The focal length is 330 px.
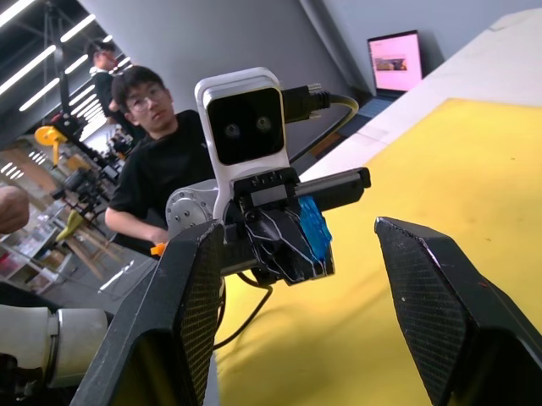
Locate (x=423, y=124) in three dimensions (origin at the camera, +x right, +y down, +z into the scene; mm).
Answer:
(260, -127, 557)

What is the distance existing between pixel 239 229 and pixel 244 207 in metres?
0.013

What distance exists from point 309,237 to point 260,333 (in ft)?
0.993

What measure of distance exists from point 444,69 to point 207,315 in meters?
0.792

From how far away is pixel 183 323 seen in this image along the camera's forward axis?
0.062 m

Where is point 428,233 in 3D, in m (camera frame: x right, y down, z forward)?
(0.039, 0.008, 0.082)

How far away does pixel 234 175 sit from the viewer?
0.192 metres

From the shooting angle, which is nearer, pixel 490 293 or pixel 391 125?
pixel 490 293

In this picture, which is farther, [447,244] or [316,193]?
[316,193]

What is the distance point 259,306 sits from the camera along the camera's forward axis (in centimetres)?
42.6

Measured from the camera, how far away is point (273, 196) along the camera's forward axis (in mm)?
179

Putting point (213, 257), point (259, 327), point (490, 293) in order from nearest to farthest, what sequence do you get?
1. point (490, 293)
2. point (213, 257)
3. point (259, 327)

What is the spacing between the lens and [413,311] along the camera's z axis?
0.081 m

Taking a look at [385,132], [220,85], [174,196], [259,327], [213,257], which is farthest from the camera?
[385,132]

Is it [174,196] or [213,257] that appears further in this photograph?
[174,196]

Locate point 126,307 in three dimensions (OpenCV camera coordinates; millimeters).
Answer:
(-28, 21, 64)

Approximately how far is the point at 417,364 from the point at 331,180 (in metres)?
0.125

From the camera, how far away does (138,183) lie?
41.92 inches

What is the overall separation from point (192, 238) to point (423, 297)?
5.6 centimetres

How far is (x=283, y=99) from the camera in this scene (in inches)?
7.45

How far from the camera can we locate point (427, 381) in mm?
74

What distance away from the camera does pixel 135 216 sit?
1067 millimetres

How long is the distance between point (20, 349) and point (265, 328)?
0.784ft
